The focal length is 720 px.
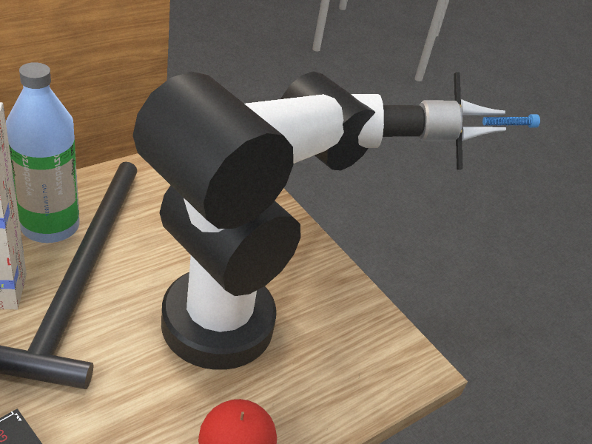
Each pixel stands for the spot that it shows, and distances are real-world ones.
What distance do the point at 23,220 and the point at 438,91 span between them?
74.78 inches

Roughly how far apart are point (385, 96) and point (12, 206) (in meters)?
1.837

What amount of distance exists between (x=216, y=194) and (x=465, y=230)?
149.2 cm

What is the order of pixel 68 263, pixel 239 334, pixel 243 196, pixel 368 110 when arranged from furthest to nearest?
pixel 368 110 → pixel 68 263 → pixel 239 334 → pixel 243 196

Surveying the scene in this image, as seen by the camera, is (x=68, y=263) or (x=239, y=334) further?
(x=68, y=263)

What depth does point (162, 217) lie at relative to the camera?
70.4 cm

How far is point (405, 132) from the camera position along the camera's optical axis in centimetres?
97.9

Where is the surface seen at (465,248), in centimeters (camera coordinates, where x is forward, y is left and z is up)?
(191.2, -44.7, -7.0)

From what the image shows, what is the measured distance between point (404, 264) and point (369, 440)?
112.0 centimetres

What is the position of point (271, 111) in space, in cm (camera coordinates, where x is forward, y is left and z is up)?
(69.2, 2.3, 10.6)

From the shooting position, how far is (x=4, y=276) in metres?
0.744

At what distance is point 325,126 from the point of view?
2.728ft

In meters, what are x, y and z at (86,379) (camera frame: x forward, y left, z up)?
(0.711, 0.206, -0.155)

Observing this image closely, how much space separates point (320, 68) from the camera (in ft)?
8.183

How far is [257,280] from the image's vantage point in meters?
0.699

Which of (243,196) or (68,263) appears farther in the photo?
(68,263)

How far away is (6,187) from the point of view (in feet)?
2.283

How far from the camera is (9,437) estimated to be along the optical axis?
635mm

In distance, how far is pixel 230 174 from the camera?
0.569 metres

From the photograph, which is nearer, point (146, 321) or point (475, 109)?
point (146, 321)

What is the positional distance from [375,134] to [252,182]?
0.398 metres

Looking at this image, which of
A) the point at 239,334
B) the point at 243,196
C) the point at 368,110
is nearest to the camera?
the point at 243,196

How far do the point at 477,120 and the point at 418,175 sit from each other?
42.4cm
